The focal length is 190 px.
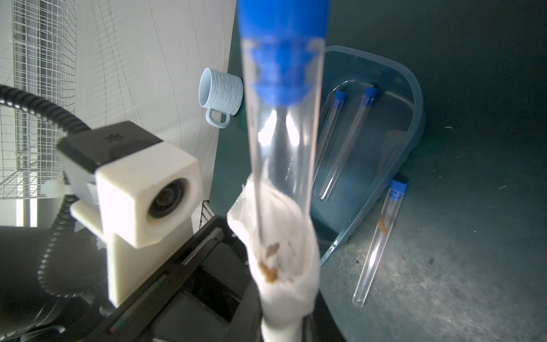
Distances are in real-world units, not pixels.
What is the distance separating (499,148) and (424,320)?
17.0 centimetres

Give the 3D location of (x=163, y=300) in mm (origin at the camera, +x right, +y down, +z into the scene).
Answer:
(-52, 55, 85)

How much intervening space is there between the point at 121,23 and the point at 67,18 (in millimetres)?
92

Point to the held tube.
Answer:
(281, 142)

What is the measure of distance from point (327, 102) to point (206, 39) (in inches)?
18.14

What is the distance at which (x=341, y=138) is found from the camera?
0.915 feet

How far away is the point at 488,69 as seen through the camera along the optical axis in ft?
0.570

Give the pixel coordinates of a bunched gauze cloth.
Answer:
[283, 266]

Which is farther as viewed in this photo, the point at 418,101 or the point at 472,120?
the point at 472,120

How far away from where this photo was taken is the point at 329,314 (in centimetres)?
7.1

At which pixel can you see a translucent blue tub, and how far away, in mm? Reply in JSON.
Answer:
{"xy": [415, 118], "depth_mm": 159}

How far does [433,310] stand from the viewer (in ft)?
0.627

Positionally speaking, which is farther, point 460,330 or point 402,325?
point 402,325

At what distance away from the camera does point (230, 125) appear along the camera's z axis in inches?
21.55

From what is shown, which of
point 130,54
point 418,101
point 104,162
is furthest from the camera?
point 130,54

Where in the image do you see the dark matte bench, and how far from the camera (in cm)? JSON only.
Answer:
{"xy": [474, 207], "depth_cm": 17.5}

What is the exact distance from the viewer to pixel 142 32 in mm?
472

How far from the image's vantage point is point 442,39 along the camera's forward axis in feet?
0.657

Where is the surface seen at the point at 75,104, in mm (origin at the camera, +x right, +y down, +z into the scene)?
(-458, -132, 429)

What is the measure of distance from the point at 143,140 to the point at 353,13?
32.5 cm

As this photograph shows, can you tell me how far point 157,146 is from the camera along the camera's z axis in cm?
8.4
